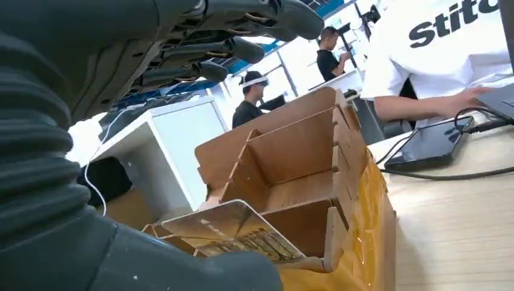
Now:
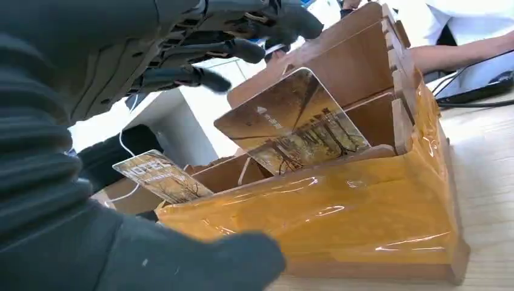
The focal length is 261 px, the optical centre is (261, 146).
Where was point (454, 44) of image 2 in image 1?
[414, 97]
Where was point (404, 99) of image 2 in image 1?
[339, 206]
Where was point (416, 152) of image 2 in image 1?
[342, 269]
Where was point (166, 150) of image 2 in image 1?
[135, 183]
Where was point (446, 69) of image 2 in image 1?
[407, 118]
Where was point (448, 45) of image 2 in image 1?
[409, 97]
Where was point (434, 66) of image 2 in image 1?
[396, 116]
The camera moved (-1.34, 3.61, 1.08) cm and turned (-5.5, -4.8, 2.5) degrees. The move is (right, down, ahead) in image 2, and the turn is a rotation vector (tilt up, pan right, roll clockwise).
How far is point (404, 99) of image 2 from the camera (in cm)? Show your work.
In image 1: (339, 206)
Lens distortion: small
Corrected for the turn = (339, 206) rotated by (5.5, 4.8, -2.5) degrees = (364, 178)
Parallax in y = 178 − 99 = 79 px
Pixels from centre = 178 − 146 = 32 px
Depth = (focal length × move down − pixels from centre × move ahead) / parallax = (261 × 3.61 − 32 × 1.08) / 79 = (942.21 − 34.56) / 79 = 907.65 / 79 = 11.5 cm
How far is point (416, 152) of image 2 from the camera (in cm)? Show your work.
In image 1: (342, 269)
Lens distortion: small
Corrected for the turn = (342, 269) rotated by (5.5, 4.8, -2.5) degrees = (368, 239)
Parallax in y = 239 − 152 = 87 px
Pixels from centre = 239 − 146 = 93 px
Depth = (focal length × move down − pixels from centre × move ahead) / parallax = (261 × 3.61 − 93 × 1.08) / 87 = (942.21 − 100.44) / 87 = 841.77 / 87 = 9.7 cm
